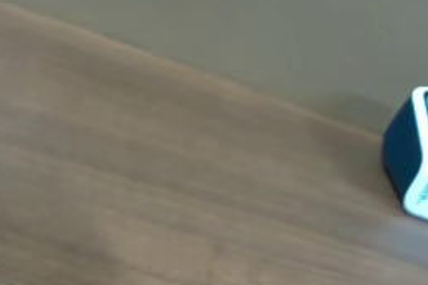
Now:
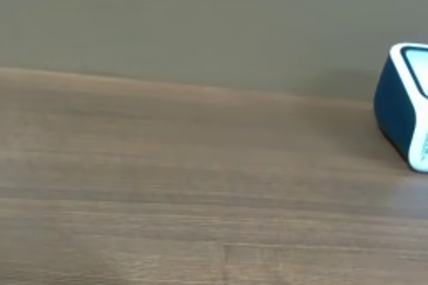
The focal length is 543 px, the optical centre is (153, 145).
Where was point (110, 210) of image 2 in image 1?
[112, 183]
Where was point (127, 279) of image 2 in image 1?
[116, 254]
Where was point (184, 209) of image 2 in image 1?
[182, 198]
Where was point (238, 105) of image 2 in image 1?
[253, 108]
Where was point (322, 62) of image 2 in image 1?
[343, 85]
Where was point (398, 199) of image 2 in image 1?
[385, 236]
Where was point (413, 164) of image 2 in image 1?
[407, 206]
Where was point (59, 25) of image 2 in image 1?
out of view
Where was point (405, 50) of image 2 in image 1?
out of view
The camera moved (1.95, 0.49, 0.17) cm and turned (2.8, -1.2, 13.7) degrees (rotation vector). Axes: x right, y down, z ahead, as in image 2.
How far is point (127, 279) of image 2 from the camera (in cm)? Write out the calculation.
In image 1: (116, 254)
Lens distortion: small
Without the rotation = (116, 254) rotated by (-2.8, 1.2, -13.7) degrees = (157, 286)
Disparity in x = 157 - 127 = 30 px
Pixels from centre = 157 - 153 = 4 px
Depth = (focal length * move right - pixels from centre * move ahead) / disparity = (543 * 1.95 - 4 * 0.17) / 30 = (1058.85 - 0.68) / 30 = 1058.17 / 30 = 35.3 cm
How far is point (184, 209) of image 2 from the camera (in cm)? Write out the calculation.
In image 1: (182, 198)
Lens distortion: small
Without the rotation = (182, 198) rotated by (-2.8, 1.2, -13.7) degrees = (209, 215)
Disparity in x = 209 - 184 = 25 px
Pixels from centre = 209 - 153 = 56 px
Depth = (focal length * move right - pixels from centre * move ahead) / disparity = (543 * 1.95 - 56 * 0.17) / 25 = (1058.85 - 9.52) / 25 = 1049.33 / 25 = 42.0 cm
